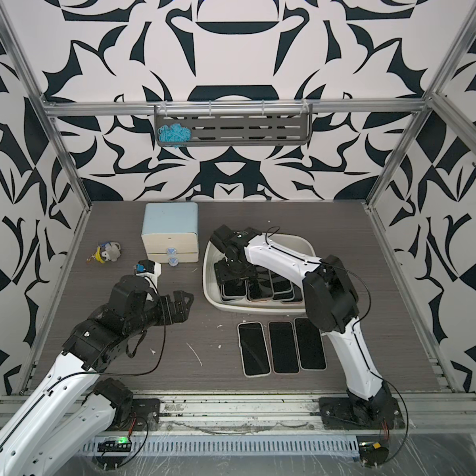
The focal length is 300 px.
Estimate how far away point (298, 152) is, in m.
1.100
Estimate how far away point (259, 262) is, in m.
0.697
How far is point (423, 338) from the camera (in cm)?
89.9
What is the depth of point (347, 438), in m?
0.727
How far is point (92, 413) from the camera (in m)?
0.600
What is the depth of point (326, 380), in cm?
81.1
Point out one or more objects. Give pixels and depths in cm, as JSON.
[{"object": "black phone white case", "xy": [283, 342], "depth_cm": 86.2}, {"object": "teal crumpled cloth", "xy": [175, 133], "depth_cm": 92.2}, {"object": "small plush toy keychain", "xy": [108, 250], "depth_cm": 101.4}, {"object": "white ventilated cable duct", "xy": [222, 444], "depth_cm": 71.7}]
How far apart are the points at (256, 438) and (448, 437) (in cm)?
47.4
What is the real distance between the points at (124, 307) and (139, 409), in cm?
38.2
